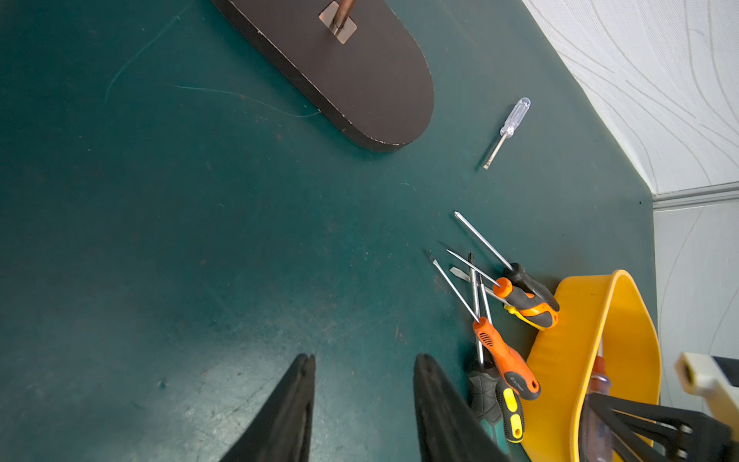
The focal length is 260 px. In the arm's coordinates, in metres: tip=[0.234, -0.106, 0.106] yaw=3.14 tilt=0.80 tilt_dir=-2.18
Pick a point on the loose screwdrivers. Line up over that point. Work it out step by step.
Loose screwdrivers: pixel (506, 359)
Where the gripper would land: (293, 324)
Error right in the image ≈ 0.184 m
Error up in the image ≈ -0.041 m
Image right, in the arm's axes = (cos(yaw), sin(yaw)) = (cos(3.14), sin(3.14)) = (-1.000, 0.002)
Image up, in the arm's axes = (-sin(yaw), cos(yaw)) = (-0.002, -1.000)
Move = error right * image right + error up * image up = 0.184 * (-1.000, 0.002) + (-0.041) * (-0.002, -1.000) = (-0.184, 0.041) m
Target = tip + move = (0.234, -0.106) + (-0.184, 0.041) = (0.050, -0.065) m
Length of the move = sqrt((-0.184)^2 + 0.041^2) = 0.189 m
Lined up before moving (within 0.02 m)? 0.189 >= 0.02, so no
